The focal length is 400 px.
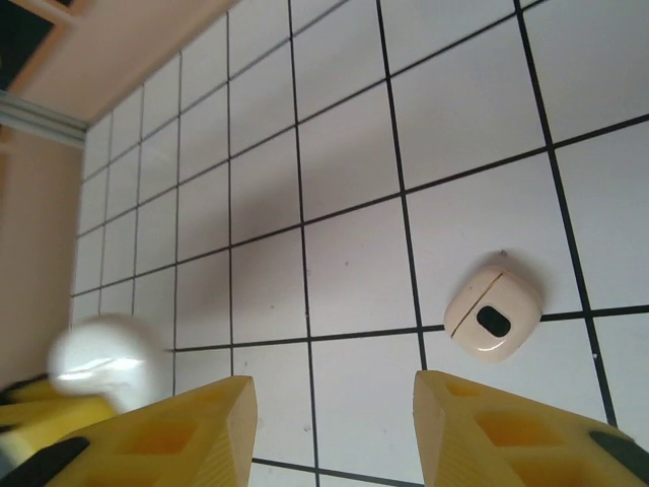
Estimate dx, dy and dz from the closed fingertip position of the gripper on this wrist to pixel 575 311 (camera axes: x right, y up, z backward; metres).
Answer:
(0.138, -0.001, -0.128)

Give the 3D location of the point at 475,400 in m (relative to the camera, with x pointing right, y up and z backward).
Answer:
(0.028, -0.028, -0.073)

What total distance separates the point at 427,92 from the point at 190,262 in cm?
31.0

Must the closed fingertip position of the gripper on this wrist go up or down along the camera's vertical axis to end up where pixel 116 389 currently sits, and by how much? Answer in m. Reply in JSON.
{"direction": "down", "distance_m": 0.027}

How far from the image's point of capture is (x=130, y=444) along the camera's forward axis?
6.5 centimetres

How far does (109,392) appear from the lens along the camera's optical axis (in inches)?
6.83

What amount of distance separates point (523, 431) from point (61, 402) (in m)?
0.19

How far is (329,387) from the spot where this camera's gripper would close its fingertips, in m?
0.23

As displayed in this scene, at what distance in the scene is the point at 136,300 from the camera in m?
0.52

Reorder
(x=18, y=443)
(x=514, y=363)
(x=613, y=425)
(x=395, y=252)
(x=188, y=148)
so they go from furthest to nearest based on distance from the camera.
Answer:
(x=188, y=148)
(x=395, y=252)
(x=514, y=363)
(x=613, y=425)
(x=18, y=443)

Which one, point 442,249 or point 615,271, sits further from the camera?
point 442,249

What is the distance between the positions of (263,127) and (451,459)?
0.39 meters

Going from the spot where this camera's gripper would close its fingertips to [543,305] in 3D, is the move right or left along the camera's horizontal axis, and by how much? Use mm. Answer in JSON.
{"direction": "right", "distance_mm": 125}

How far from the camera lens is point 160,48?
60.3cm

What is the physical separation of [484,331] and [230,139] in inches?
13.30

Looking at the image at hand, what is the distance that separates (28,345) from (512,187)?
0.75 metres

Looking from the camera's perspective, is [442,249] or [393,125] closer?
[442,249]

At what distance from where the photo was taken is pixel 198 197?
467 mm

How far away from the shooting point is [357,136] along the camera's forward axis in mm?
334

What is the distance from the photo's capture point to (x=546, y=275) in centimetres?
23.2

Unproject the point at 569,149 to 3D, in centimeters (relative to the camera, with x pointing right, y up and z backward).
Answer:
(14.5, 5.8, -23.4)

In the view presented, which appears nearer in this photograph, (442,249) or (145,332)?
(145,332)

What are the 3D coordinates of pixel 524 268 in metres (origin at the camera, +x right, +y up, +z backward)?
(0.121, -0.012, -0.240)

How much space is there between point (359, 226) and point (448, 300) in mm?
92

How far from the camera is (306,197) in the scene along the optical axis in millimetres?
360

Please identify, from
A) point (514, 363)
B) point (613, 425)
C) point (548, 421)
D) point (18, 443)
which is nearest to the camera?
point (548, 421)

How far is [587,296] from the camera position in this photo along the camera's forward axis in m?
0.22
